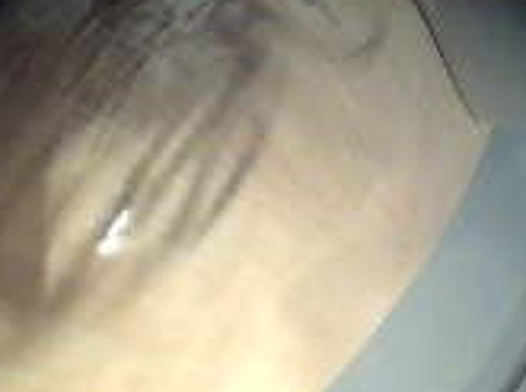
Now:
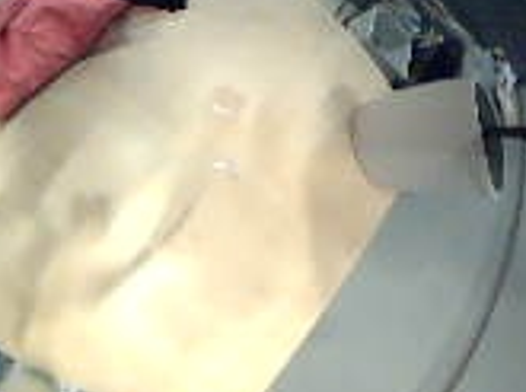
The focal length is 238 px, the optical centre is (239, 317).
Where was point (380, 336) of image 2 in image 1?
[398, 337]
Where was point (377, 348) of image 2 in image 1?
[391, 355]
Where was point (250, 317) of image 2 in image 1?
out of view
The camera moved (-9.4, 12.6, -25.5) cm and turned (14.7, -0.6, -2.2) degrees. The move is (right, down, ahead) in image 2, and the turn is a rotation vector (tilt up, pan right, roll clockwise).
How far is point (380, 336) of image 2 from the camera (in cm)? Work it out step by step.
In image 1: (398, 337)
Lens distortion: too large to triangulate
Estimated depth ≈ 72.5 cm
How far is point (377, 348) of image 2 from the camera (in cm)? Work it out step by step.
In image 1: (391, 355)
Lens distortion: too large to triangulate
Estimated depth ≈ 71.8 cm
